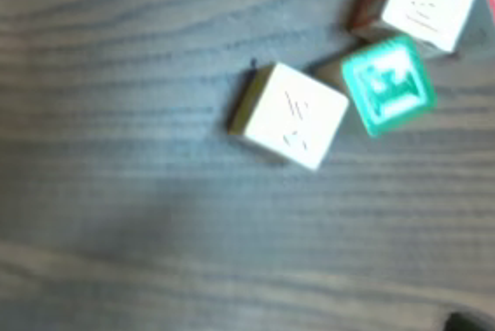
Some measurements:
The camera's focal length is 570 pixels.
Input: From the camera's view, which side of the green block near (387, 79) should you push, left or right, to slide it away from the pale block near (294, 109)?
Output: left
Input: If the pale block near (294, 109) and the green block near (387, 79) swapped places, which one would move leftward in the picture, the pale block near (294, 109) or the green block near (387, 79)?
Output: the green block
